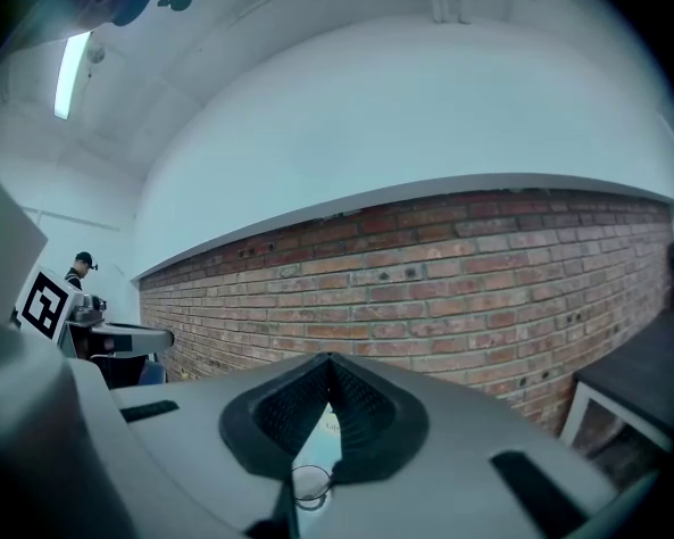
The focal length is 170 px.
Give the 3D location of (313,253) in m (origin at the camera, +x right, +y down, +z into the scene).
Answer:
(-0.088, -0.061, 0.627)

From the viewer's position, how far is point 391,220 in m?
0.55

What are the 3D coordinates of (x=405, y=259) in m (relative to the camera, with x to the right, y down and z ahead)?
(0.214, -0.031, 0.520)

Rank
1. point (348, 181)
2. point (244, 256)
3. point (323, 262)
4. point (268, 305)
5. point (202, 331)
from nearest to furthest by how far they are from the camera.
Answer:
point (348, 181) < point (323, 262) < point (268, 305) < point (244, 256) < point (202, 331)

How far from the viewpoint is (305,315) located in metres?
0.61

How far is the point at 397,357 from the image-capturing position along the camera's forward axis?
1.617 feet

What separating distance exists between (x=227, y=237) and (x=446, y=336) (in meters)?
0.89

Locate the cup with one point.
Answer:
[310, 486]

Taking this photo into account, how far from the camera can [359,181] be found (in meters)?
0.45

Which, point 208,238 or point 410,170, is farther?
point 208,238

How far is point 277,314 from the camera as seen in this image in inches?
25.67

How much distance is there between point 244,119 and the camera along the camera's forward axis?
0.70m

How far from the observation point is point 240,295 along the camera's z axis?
73.4cm

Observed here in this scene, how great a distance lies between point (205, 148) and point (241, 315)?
44.26 inches

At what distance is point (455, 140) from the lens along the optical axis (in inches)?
14.45

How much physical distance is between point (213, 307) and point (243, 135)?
0.93m

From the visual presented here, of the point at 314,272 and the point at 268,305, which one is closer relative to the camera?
the point at 314,272

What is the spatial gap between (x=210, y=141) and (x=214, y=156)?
233mm
